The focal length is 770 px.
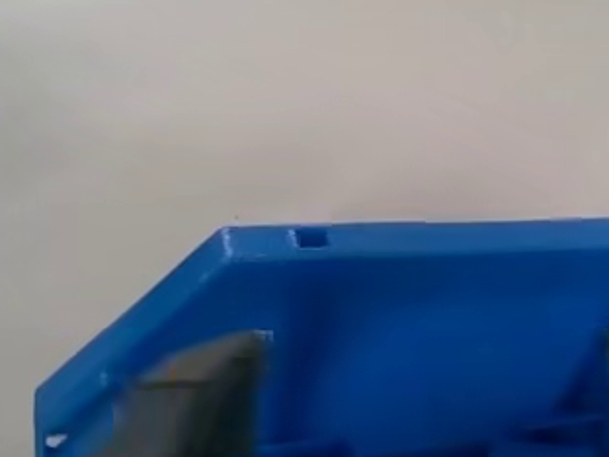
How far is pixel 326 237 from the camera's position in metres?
0.172

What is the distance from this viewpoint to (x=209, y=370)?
0.084 meters

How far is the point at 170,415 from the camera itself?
0.244 ft

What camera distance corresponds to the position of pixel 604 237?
0.194m

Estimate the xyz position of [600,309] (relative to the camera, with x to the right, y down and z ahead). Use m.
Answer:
(0.082, 0.022, 0.205)

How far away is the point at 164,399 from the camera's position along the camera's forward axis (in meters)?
0.076

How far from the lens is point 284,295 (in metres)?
0.172

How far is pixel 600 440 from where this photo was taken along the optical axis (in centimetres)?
22.1

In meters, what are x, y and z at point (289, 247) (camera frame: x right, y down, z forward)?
(-0.003, 0.004, 0.167)

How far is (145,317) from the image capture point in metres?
0.165

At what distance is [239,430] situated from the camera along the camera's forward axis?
87 mm
